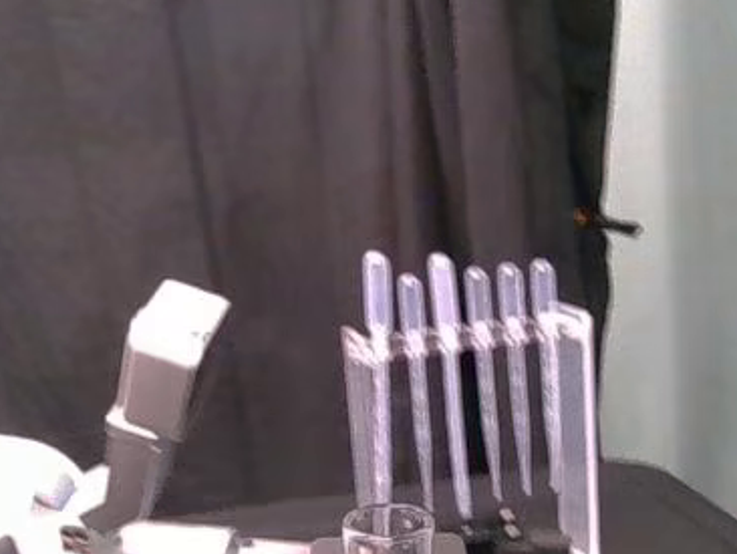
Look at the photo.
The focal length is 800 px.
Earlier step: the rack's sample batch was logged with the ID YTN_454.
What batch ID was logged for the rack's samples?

The logged batch ID was YTN_454.

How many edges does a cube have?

12 edges

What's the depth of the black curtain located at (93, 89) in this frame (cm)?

The camera sees the black curtain located at (93, 89) at a depth of 117.3 centimeters.

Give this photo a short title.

Plastic pipettes in a clear rack

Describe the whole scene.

A clear rack holds a row of translucent plastic droppers, with the rim of a clear glass container in front of it. A white and grey device stands to the left. Behind them hangs a dark curtain, with a pale bluish surface on the right.

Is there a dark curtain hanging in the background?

Yes, there is.

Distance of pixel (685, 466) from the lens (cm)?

Pixel (685, 466) appears at a camera distance of 127.1 centimeters.

